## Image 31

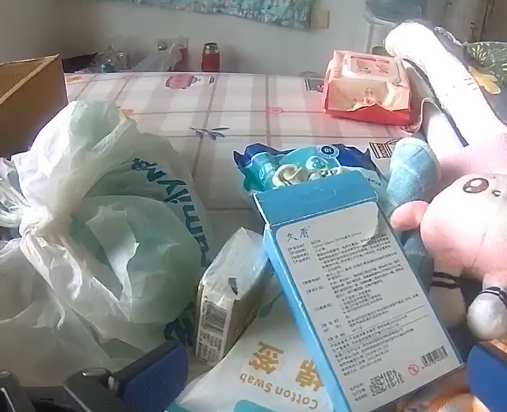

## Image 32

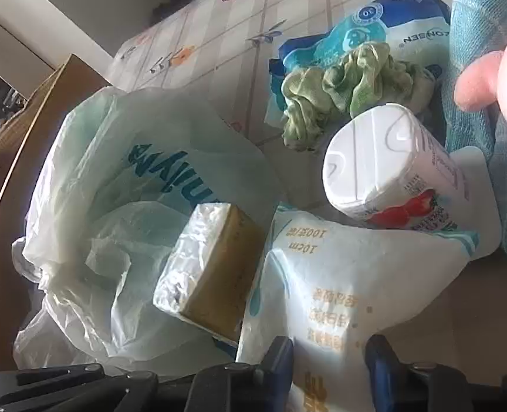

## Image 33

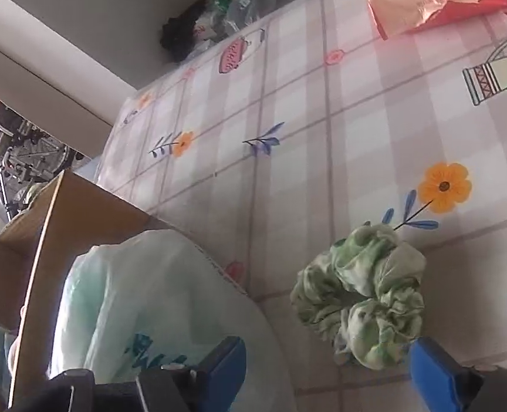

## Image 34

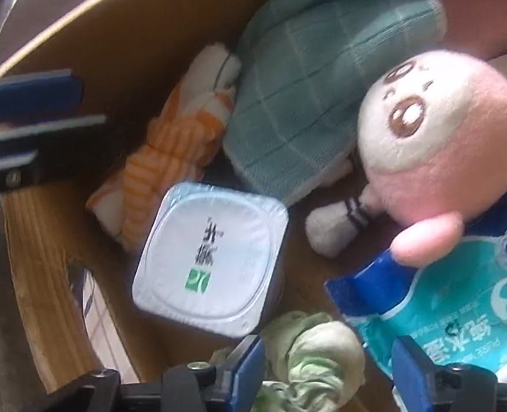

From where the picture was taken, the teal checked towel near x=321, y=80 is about 230 millimetres away.
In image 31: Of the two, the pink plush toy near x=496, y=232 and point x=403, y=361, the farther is the pink plush toy near x=496, y=232.
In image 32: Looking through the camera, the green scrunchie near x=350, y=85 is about 206 millimetres away.
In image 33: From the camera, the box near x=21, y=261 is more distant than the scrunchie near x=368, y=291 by 392 millimetres.
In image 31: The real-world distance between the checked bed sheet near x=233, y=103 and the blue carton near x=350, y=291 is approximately 437 millimetres.
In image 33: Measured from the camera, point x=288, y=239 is 332 millimetres away.
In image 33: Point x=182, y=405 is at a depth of 77 millimetres.
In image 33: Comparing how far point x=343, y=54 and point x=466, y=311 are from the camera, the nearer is point x=466, y=311.
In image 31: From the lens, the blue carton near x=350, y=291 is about 220 millimetres away.
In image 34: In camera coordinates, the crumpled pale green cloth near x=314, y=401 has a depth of 164 millimetres.
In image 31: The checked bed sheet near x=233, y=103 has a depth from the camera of 607 millimetres.
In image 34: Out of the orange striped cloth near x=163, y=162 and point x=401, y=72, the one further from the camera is the orange striped cloth near x=163, y=162.
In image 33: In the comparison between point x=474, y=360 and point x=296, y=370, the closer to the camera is point x=474, y=360.
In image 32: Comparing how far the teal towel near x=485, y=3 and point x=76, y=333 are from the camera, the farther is point x=76, y=333.
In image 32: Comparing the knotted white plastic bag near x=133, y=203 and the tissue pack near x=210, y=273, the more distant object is the knotted white plastic bag.
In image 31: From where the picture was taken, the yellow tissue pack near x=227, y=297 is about 220 millimetres away.
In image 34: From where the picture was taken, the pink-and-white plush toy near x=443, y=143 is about 176 millimetres away.
